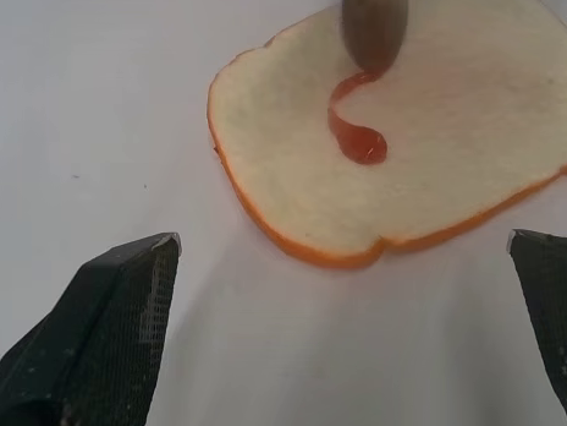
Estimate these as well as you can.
Operator: how far apart the red glossy jam at 352,131 and the spot at 132,405
Roughly is fine.
Robot: 11 centimeters
Operator: Quick one: the spot at 353,5 or the spot at 132,405, which is farther out from the camera?
Robot: The spot at 353,5
Operator: From where this photo was taken, how far away is the spot at 428,9? Roughly is fine.
Robot: 18 centimeters
